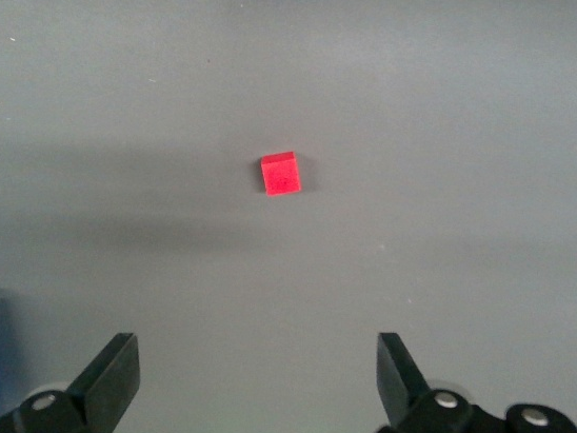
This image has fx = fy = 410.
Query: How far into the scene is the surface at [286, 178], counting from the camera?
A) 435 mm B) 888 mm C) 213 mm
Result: A
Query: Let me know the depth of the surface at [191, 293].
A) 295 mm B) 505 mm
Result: B
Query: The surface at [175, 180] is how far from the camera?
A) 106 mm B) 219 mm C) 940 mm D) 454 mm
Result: D
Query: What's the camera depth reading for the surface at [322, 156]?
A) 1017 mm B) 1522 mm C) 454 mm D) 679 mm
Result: C
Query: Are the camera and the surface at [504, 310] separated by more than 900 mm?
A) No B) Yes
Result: A
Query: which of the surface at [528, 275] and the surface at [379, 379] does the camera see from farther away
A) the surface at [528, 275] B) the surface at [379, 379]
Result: A
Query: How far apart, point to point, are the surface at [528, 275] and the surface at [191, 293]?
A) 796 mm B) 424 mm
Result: B
